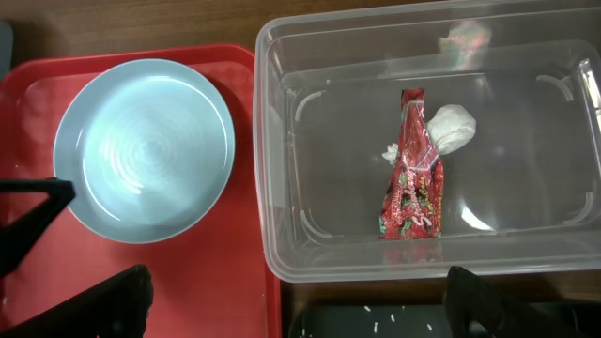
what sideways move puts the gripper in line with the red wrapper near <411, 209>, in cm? right: 10.0 cm
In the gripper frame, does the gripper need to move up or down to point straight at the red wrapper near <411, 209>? down
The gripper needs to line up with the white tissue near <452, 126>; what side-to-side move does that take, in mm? right: 135 mm
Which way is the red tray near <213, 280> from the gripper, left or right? left
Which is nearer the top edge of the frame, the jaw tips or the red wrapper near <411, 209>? the red wrapper near <411, 209>
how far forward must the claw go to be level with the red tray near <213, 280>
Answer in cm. 15.0 cm
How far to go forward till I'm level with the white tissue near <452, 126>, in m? 0.188 m
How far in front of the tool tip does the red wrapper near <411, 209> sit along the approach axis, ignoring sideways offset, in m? 0.159 m
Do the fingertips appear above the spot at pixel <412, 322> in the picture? yes
